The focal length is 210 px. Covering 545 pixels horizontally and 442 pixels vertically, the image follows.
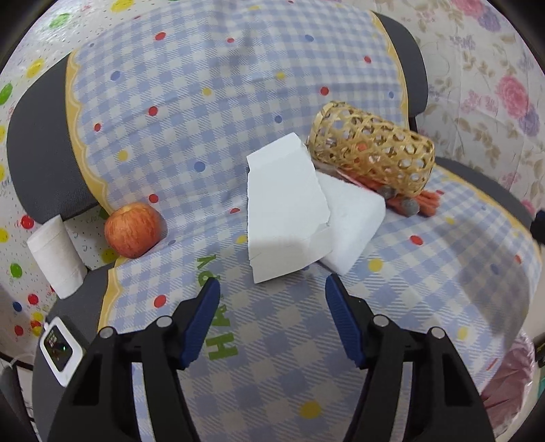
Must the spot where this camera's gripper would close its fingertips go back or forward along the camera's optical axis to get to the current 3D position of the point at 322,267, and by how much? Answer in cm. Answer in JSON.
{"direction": "forward", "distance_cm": 4.0}

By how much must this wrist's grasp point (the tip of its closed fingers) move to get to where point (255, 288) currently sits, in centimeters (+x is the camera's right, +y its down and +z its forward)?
(-1.3, 1.3, 3.7)

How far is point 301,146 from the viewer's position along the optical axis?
21.7 cm

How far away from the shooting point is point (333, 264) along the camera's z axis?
0.503 ft

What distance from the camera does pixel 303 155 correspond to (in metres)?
0.210

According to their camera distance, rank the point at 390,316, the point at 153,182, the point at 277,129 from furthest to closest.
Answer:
the point at 277,129
the point at 153,182
the point at 390,316

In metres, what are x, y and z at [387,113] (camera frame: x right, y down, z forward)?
(0.226, -0.226, 0.318)

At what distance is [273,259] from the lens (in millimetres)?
172

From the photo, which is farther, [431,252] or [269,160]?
[269,160]

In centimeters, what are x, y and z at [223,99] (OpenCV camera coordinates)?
(-6.1, -16.7, 22.6)

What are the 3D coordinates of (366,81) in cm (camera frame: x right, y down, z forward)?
(16.7, -26.1, 27.4)

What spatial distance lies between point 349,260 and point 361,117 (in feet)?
0.510

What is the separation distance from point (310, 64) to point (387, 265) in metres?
0.295

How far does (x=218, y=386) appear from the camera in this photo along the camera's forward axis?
11.0cm

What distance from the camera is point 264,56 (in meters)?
0.220

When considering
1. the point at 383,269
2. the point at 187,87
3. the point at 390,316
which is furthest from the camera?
the point at 187,87

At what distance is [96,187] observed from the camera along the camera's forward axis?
213 mm

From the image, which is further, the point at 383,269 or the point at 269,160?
the point at 269,160

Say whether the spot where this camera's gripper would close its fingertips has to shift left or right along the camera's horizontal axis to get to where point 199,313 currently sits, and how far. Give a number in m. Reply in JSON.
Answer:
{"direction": "left", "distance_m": 0.032}

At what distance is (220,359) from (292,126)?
304 mm

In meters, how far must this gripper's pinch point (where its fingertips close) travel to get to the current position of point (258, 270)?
0.045

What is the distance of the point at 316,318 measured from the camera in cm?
13.3

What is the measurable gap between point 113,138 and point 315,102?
0.961 feet

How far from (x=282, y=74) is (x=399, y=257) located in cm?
27.6

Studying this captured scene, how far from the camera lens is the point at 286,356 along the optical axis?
119 millimetres

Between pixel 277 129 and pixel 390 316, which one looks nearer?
pixel 390 316

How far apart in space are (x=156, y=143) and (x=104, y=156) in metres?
0.079
